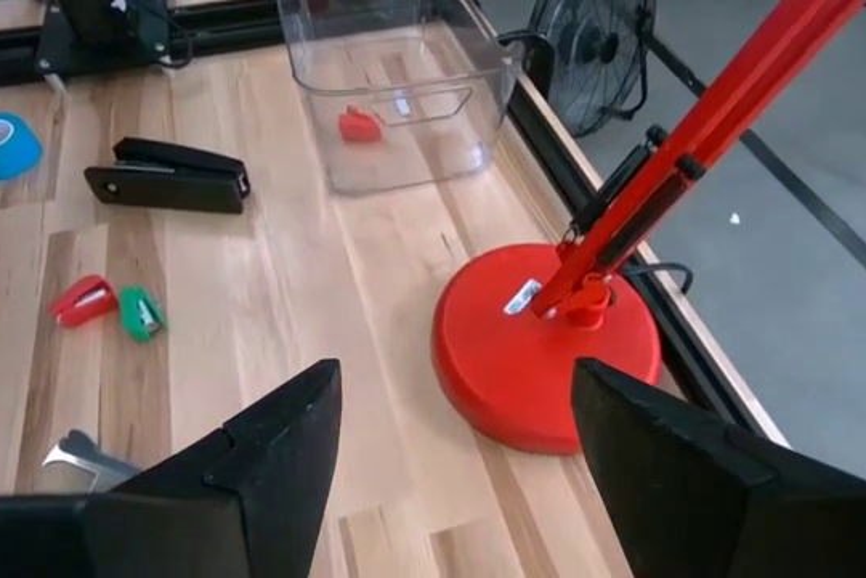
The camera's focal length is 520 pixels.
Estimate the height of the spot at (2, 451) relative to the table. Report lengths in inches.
0.0 in
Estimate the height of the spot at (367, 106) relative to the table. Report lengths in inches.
3.6 in
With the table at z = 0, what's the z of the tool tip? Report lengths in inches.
8.4 in
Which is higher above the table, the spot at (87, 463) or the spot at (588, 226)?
The spot at (588, 226)
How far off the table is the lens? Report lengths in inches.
12.3 in
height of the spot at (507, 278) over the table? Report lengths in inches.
1.1 in
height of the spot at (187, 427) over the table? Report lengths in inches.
0.0 in
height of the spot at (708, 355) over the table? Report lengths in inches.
0.7 in
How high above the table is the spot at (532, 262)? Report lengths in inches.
1.1 in
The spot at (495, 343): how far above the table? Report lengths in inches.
1.1 in
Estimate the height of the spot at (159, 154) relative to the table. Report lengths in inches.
1.1 in
